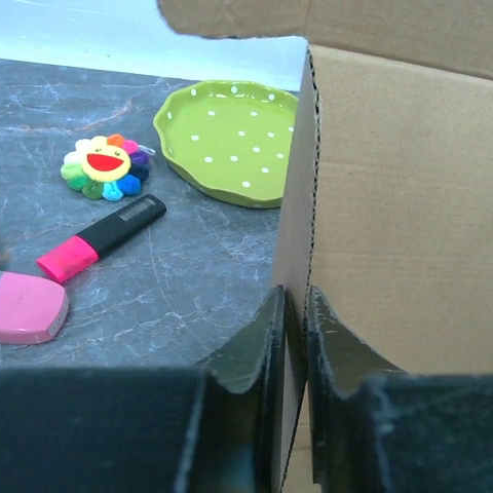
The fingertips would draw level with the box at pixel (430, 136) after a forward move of two inches.
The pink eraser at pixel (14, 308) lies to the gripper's left.
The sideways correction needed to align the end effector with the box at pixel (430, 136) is two inches to the right.
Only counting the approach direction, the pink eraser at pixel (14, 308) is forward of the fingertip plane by two inches.
